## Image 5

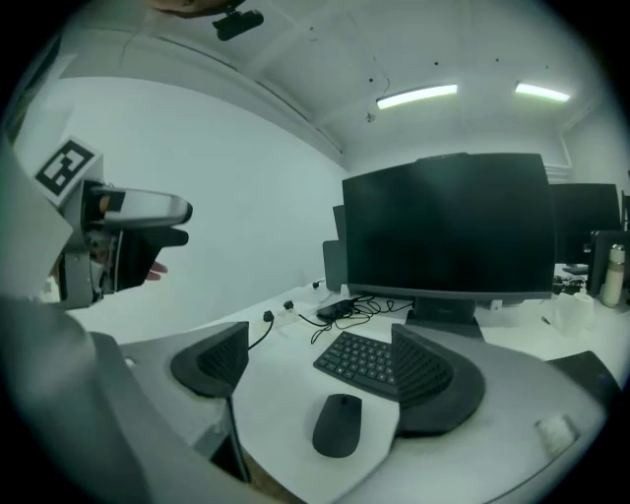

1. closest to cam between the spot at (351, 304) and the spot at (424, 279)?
the spot at (424, 279)
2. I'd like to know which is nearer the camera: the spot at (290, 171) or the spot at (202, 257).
the spot at (202, 257)
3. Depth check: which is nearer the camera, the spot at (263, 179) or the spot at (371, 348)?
the spot at (371, 348)
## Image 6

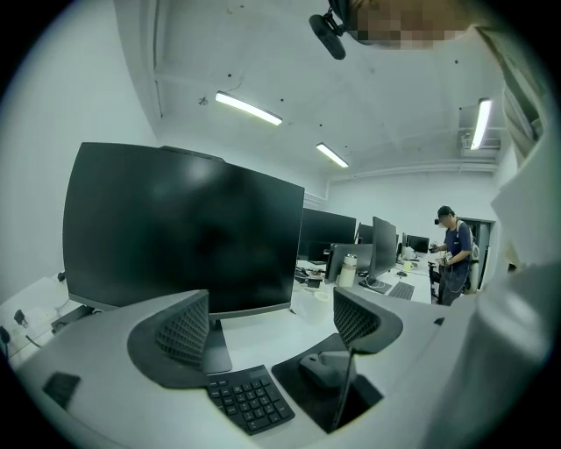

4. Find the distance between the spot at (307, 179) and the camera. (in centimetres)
approx. 425.2 centimeters
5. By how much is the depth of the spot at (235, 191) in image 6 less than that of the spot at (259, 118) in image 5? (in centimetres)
106.8 centimeters
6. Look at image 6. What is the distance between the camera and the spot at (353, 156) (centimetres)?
approx. 358.1 centimeters
